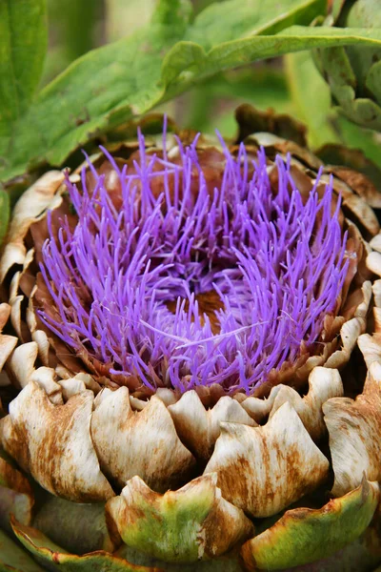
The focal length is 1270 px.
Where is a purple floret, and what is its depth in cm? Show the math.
Position in the image: (194, 261)
Opposite edges: (49, 284), (343, 258)
Apparent size = √((343 − 49)² + (284 − 258)²) = 295 px
Actual size ≈ 7.0 cm
Depth = focal length × actual size ÷ apparent size = 1270 × 7.0 ÷ 295 = 30.1 cm
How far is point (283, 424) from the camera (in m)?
0.265
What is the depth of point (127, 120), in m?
0.321
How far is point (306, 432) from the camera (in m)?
0.266
